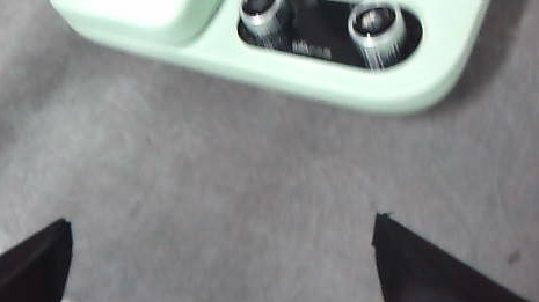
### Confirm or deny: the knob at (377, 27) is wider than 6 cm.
No.

